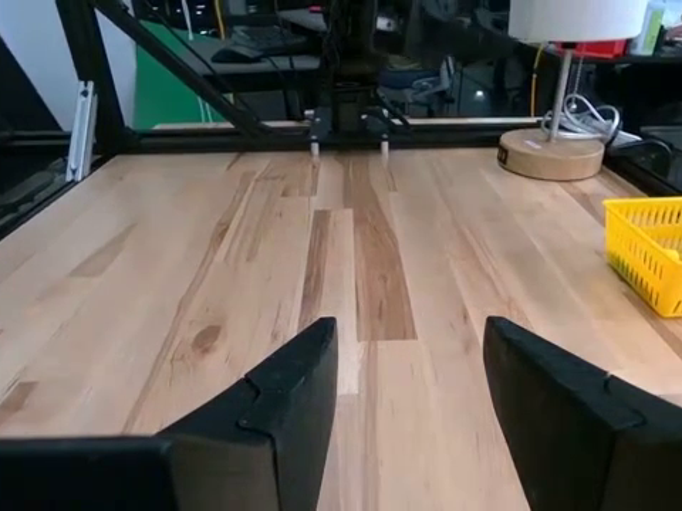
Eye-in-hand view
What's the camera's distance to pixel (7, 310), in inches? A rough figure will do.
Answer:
Looks like 15 inches.
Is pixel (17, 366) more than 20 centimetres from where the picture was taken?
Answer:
yes
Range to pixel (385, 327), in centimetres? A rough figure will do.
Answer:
Its depth is about 35 centimetres.
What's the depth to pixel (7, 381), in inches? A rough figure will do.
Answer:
I'd say 13 inches.
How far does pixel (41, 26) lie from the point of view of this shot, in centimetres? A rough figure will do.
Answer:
Maybe 279 centimetres.
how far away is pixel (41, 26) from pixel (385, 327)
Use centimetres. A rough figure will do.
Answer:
About 332 centimetres apart.
